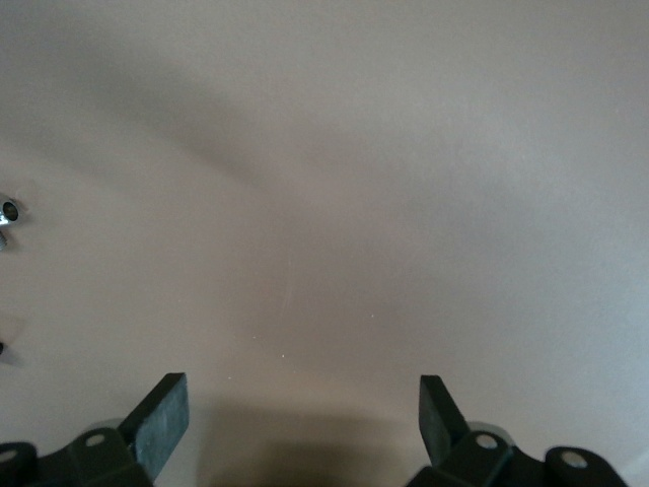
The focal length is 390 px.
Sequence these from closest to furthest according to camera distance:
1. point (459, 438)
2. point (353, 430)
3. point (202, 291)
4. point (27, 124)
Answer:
point (459, 438)
point (27, 124)
point (202, 291)
point (353, 430)

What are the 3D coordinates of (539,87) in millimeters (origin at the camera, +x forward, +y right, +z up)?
(286, 156, 118)

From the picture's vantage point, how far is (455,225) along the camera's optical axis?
33.3cm

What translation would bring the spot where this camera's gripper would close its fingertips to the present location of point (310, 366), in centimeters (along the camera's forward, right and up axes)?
(22.8, -0.7, -5.7)

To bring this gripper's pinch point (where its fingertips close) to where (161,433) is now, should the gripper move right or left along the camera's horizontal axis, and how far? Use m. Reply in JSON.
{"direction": "left", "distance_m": 0.044}

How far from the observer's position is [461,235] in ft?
1.110

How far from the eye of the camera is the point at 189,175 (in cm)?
29.3

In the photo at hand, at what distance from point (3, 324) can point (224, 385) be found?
0.199 metres

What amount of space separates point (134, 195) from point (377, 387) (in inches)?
11.75

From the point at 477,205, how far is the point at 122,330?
1.080 ft

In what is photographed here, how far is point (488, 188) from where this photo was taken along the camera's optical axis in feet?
1.049

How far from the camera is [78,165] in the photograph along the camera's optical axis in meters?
0.282

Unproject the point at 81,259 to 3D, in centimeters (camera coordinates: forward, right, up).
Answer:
(31.6, -19.9, -0.9)

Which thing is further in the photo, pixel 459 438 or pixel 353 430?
pixel 353 430

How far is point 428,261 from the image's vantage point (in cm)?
34.8

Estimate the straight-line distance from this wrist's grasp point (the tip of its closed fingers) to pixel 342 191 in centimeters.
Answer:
18.2

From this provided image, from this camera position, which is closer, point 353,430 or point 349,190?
point 349,190

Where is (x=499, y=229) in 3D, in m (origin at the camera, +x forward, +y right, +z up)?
(0.339, 0.149, 0.016)

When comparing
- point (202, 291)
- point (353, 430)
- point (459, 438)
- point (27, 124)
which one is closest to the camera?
point (459, 438)

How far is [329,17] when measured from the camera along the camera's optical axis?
0.253 metres

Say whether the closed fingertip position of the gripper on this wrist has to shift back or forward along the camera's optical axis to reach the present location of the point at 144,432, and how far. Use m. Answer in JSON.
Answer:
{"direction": "back", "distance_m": 0.048}

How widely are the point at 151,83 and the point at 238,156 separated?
0.241ft

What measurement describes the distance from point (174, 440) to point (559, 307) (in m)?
0.378

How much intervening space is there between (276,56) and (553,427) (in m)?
0.513

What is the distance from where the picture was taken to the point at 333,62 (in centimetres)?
26.6

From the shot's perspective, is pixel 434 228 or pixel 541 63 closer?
pixel 541 63

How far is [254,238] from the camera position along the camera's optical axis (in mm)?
322
